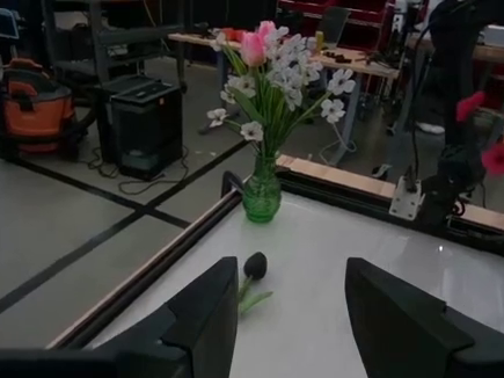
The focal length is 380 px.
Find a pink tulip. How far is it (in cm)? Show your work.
Position in the image: (253, 44)
Opposite edges: (253, 33), (253, 66)
Apparent size = 66 - 33 = 33 px
True size ≈ 4.4 cm
Depth = focal length · true size / apparent size = 380 · 4.4 / 33 = 50.7 cm
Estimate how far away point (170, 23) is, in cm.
373.2
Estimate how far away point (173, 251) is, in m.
0.61
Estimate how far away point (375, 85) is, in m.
3.66
